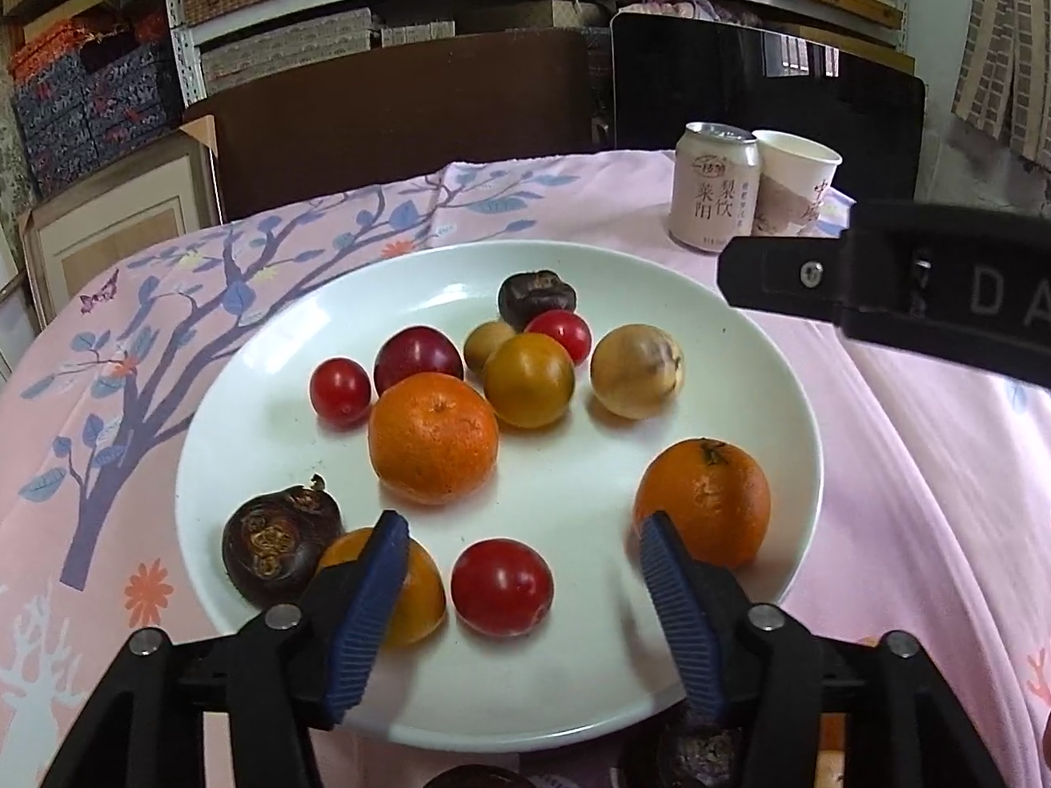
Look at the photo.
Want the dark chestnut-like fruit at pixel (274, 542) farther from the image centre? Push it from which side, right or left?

right

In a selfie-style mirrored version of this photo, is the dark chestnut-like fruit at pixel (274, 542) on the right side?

yes

